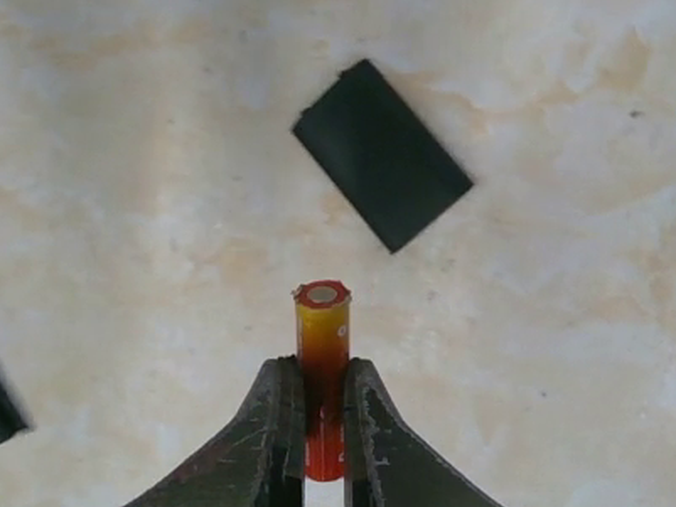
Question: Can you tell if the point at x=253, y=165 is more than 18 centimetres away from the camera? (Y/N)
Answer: Y

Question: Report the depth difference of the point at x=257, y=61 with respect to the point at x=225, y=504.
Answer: The gap is 20.4 centimetres.

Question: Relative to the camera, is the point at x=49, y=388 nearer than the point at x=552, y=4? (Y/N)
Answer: N

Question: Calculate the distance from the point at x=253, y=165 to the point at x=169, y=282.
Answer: Approximately 6.3 centimetres.

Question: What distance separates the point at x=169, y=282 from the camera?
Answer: Close to 30.6 centimetres.

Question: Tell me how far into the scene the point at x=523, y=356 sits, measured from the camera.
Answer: Roughly 27.0 centimetres from the viewpoint.

